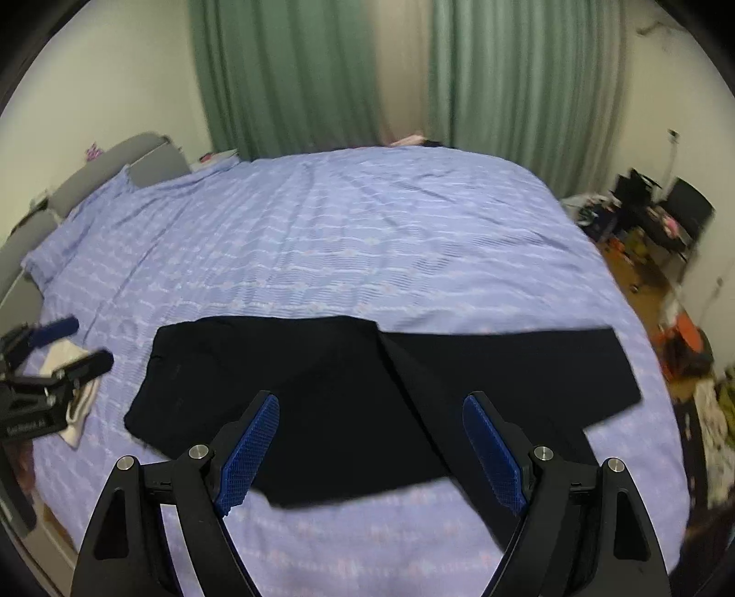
**Question:** Give a pixel on a lilac striped sheet, and its distance along the optical axis in inches.
**Answer:** column 344, row 239, 25.5 inches

**Question:** how far away is the spot at column 334, row 309 from the camera in this shot
Reply in plain English.
**Answer:** Roughly 19.7 inches.

**Question:** Quick one: the spot at column 578, row 457 or the spot at column 184, row 370, which is farther out from the camera? Reply in plain English.
**Answer:** The spot at column 184, row 370, it's more distant.

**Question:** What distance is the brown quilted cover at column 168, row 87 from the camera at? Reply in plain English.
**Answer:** I don't see the brown quilted cover anywhere in the frame.

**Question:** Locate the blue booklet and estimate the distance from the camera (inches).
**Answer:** I don't see the blue booklet anywhere in the frame.

